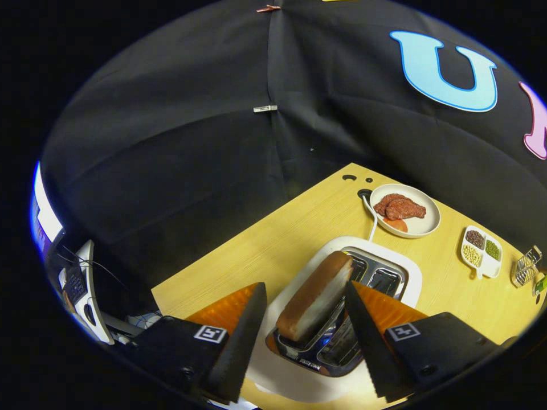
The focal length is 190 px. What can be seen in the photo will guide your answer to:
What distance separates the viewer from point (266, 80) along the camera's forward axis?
597 mm

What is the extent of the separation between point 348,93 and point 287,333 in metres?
0.717

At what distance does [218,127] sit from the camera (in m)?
0.612

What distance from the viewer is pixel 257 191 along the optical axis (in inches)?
33.18

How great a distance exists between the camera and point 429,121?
341 mm

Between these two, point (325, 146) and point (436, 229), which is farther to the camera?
point (325, 146)

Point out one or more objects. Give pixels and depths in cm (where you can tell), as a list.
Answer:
- small wire basket [525, 266]
- small divided dish [481, 250]
- round white plate [423, 225]: 35.5 cm
- wooden counter [280, 239]: 42.4 cm
- white toaster [394, 268]: 14.6 cm

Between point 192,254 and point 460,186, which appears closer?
point 460,186

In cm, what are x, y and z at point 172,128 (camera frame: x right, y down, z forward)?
(-35.8, -29.4, 52.1)

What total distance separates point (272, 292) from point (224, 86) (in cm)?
73.8

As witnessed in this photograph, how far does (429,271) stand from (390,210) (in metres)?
0.199

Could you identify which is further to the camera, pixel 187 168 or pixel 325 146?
pixel 325 146

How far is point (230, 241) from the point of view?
0.449m

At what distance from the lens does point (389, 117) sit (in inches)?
17.41

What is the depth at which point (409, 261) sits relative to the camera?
145mm

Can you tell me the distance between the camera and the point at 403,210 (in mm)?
386

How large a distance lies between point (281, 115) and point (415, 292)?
0.798 metres

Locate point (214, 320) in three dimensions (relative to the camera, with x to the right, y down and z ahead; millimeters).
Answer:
(-37, 73, 83)
